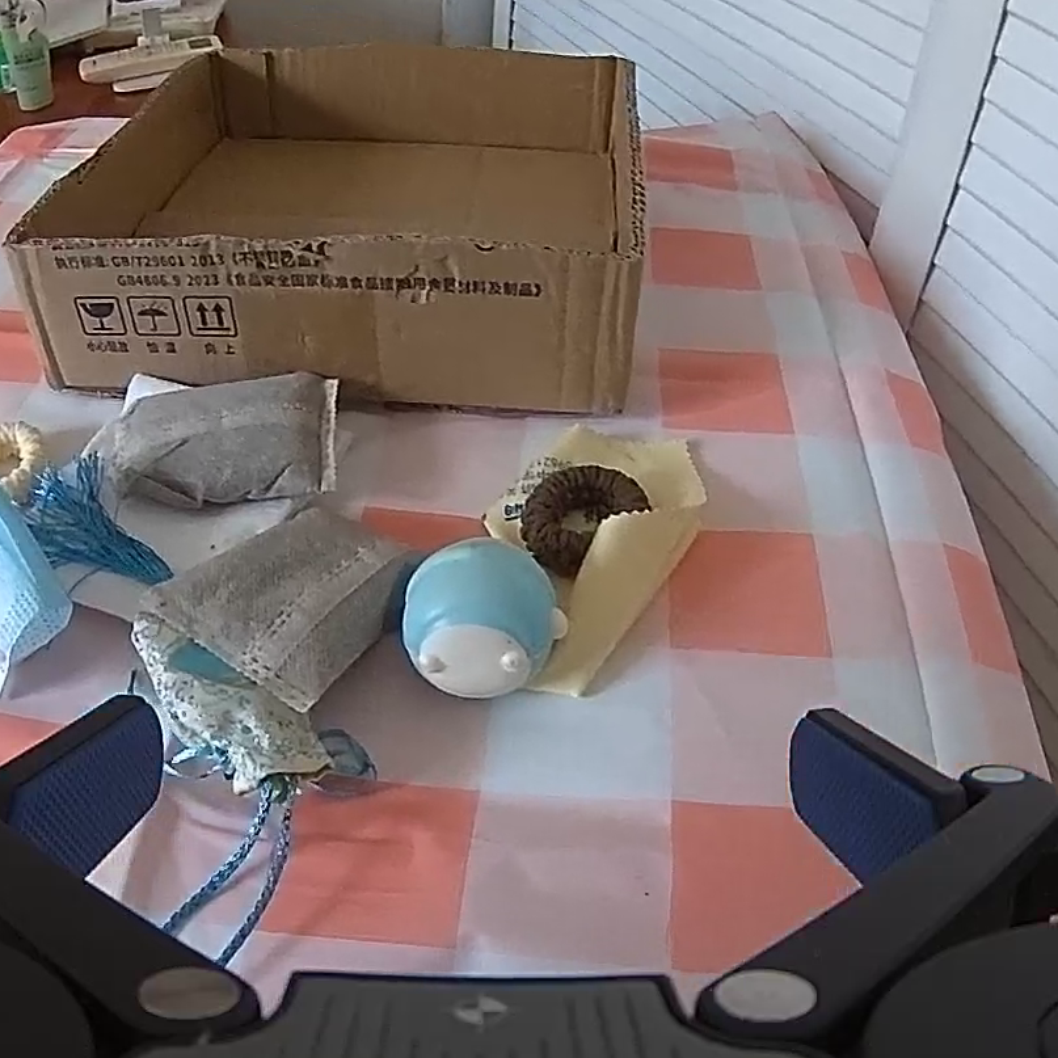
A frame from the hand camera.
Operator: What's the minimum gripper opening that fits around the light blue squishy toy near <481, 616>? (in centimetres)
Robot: 4.8 centimetres
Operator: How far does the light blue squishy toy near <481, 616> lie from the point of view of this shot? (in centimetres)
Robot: 28.0 centimetres
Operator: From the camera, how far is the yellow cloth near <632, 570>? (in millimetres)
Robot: 316 millimetres
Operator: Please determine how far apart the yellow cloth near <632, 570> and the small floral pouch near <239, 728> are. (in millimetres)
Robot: 134 millimetres
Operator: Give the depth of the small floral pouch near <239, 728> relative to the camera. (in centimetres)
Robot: 26.6 centimetres
